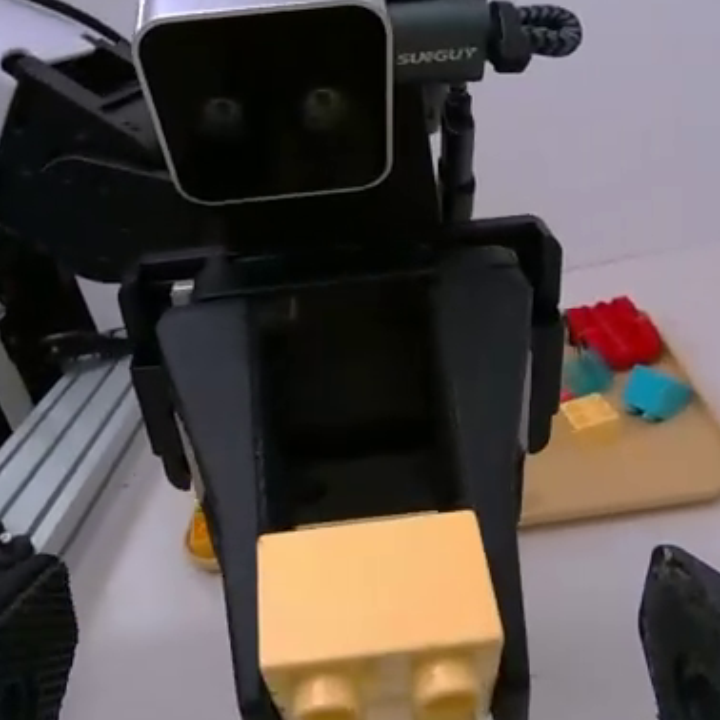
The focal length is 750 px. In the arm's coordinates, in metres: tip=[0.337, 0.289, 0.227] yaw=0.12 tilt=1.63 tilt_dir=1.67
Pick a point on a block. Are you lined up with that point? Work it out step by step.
Block: at (380, 616)
Where the gripper would land if lowered vertically: (362, 618)
Error right in the image ≈ 0.002 m
Error up in the image ≈ 0.001 m
Image right, in the arm's axes = (cos(yaw), sin(yaw)) = (cos(0.12), sin(0.12)) = (0.993, 0.120)
Image up, in the arm's axes = (-sin(yaw), cos(yaw)) = (-0.120, 0.993)
Move = error right * image right + error up * image up = 0.002 * (0.993, 0.120) + 0.001 * (-0.120, 0.993) = (0.002, 0.001) m
Goal = tip + move = (0.337, 0.289) + (0.002, 0.001) = (0.339, 0.290) m
Distance to move = sqrt(0.002^2 + 0.001^2) = 0.002 m
Lined up (within 0.02 m)? 0.002 < 0.02, so yes
